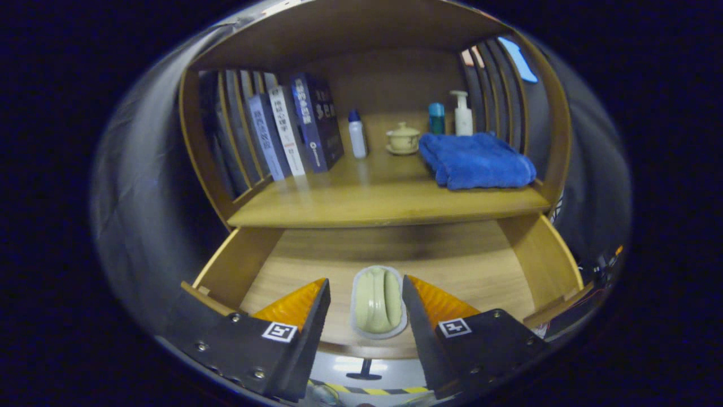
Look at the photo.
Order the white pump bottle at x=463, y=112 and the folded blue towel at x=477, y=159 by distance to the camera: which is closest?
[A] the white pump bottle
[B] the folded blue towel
B
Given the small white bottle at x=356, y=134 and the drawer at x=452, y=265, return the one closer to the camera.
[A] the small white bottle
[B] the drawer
B
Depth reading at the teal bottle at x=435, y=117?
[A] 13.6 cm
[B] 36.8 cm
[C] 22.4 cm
B
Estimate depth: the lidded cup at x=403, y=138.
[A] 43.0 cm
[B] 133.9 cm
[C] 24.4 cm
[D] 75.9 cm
A
